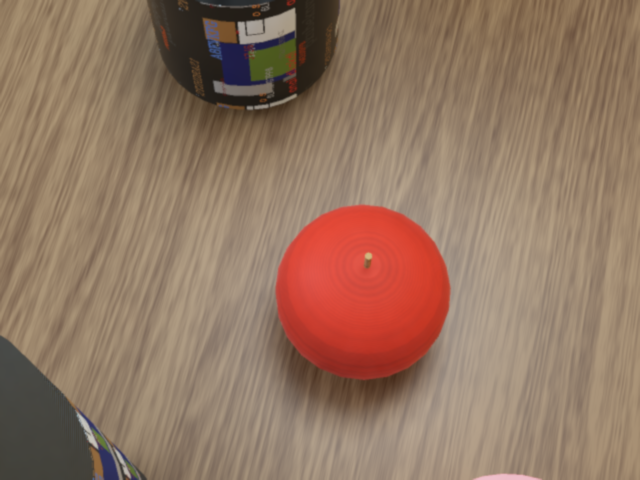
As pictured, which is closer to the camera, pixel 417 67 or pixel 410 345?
pixel 410 345

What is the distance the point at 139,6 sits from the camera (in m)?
0.493

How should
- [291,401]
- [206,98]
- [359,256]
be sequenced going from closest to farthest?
[359,256] → [291,401] → [206,98]

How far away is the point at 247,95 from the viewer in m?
0.456

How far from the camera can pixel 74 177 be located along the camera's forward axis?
0.462m

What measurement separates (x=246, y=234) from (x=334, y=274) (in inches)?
3.21

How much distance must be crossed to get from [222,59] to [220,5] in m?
0.040

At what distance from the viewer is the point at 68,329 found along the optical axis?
17.21 inches

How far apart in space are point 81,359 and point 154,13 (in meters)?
0.146

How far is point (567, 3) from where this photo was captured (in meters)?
0.497

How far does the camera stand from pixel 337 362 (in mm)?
391

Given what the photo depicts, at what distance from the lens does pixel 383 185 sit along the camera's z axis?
46.2 centimetres

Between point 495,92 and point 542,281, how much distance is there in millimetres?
92

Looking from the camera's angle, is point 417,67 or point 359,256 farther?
point 417,67

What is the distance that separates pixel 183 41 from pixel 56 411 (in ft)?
0.734

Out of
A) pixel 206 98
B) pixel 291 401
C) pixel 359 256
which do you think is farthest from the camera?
pixel 206 98

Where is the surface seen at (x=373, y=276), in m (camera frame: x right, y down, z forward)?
(0.019, 0.013, 0.381)

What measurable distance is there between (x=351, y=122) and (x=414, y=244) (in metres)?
0.101

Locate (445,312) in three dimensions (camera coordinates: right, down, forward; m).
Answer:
(0.048, 0.028, 0.401)

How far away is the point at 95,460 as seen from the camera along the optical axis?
27.5cm

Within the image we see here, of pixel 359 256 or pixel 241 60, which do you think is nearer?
pixel 359 256

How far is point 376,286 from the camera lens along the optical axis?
0.380m

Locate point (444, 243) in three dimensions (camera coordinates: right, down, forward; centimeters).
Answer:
(5.4, 0.2, 45.3)
